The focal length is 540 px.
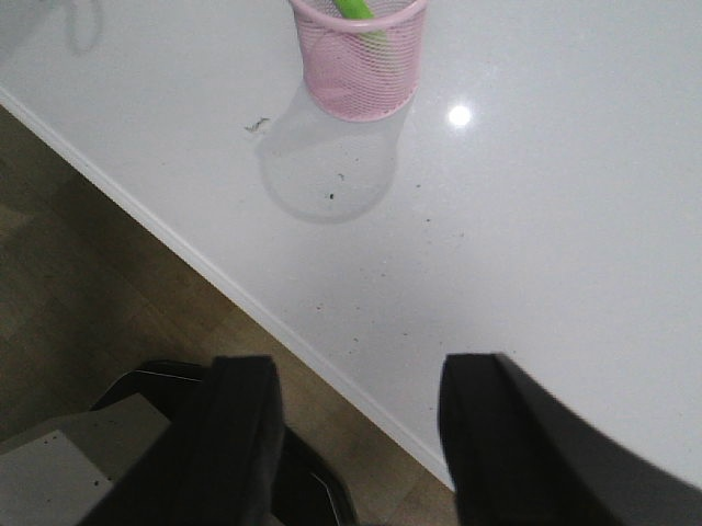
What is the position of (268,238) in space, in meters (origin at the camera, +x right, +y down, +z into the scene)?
(-0.052, -0.008, 0.351)

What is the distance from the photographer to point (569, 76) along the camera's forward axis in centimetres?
38.1

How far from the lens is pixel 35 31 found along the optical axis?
405 mm

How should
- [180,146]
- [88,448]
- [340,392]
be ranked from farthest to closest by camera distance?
[88,448] > [180,146] > [340,392]

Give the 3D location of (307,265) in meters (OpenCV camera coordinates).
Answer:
(-0.025, 0.010, 0.345)

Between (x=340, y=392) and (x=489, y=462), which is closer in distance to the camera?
(x=489, y=462)

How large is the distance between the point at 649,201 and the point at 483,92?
0.428ft

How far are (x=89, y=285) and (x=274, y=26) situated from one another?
1.00m

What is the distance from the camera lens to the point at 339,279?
1.121 ft

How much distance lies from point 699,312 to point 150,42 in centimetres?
41.0

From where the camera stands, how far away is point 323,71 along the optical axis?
0.33 meters

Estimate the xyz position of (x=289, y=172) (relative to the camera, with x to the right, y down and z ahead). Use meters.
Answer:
(-0.040, -0.053, 0.365)

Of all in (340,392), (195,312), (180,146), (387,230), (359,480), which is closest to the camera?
(340,392)

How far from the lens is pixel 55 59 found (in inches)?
15.62

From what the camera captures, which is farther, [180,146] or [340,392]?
[180,146]

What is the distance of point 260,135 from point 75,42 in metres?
0.16

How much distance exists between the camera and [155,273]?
1220 mm

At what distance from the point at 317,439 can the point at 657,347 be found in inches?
34.25

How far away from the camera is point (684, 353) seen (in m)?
0.32

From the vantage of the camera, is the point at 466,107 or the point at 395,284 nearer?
the point at 395,284

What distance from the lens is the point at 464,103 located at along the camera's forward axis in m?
0.38

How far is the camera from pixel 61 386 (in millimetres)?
1164

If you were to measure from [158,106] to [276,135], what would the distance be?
88 mm
